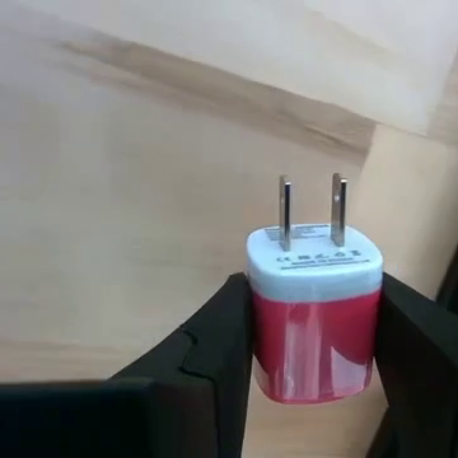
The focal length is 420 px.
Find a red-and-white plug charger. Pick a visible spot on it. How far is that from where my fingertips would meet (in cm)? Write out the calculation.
Where the fingertips would meet: at (322, 297), depth ≈ 10.9 cm
Red-and-white plug charger: at (313, 261), depth ≈ 9.0 cm
Forward = object depth − fingertip depth = 9.0 − 10.9 = -1.9 cm
Right of the fingertips ≈ -0.4 cm
Down from the fingertips ≈ -1.1 cm
Distance = √(forward² + right² + down²) = √((-1.9)² + (-0.4)² + (-1.1)²) = 2.2 cm
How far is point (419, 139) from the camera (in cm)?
13.4
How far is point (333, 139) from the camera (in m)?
0.126
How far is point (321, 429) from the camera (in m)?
0.165
